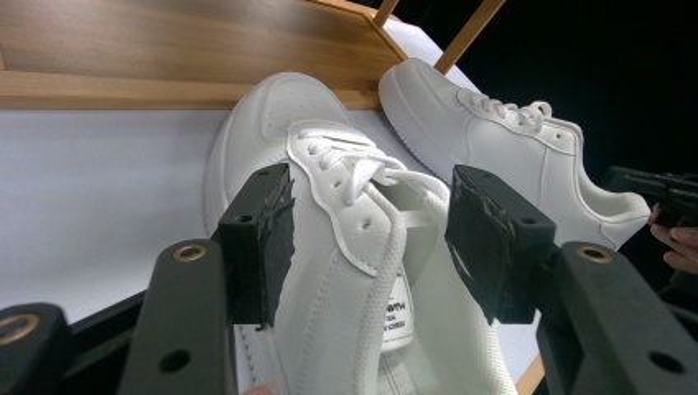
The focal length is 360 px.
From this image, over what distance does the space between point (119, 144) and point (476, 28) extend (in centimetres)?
41.2

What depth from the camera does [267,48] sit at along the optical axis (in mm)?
353

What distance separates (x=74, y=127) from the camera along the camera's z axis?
20.3 cm

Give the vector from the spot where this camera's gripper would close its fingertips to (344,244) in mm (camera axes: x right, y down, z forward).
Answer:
(-11, 15, 15)

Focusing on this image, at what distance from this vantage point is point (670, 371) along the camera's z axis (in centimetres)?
5.0

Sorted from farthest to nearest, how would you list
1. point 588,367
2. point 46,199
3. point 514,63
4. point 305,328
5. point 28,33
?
point 514,63, point 28,33, point 46,199, point 305,328, point 588,367

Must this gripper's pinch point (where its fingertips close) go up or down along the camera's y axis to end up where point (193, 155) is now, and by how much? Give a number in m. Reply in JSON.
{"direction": "up", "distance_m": 0.030}

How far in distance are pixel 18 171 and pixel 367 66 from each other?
36.1cm

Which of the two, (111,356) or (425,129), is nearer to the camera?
(111,356)

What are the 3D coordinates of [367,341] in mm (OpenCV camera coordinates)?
(6, 47, 116)

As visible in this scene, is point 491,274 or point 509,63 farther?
point 509,63

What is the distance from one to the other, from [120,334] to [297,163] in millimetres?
116

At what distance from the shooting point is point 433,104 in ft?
1.124

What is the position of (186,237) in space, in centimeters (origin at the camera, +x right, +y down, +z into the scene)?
(-9.0, 2.2, 19.8)

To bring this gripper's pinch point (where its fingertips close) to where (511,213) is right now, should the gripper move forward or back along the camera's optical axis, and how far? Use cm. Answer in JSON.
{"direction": "back", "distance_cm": 3.0}

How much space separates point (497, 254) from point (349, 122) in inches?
7.06

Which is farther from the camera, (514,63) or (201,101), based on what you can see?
(514,63)

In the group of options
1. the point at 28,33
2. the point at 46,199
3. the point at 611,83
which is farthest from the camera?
the point at 611,83

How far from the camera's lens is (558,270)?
72 millimetres

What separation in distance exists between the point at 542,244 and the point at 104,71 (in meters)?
0.274

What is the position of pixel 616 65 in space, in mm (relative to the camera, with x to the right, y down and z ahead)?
(770, -383, 1020)

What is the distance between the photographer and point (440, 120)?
0.340m

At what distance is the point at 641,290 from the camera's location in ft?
0.205

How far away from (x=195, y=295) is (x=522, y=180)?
1.056 ft

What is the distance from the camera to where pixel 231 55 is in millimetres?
317

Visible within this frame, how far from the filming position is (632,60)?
0.997 m

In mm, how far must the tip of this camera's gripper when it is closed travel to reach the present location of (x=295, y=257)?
53
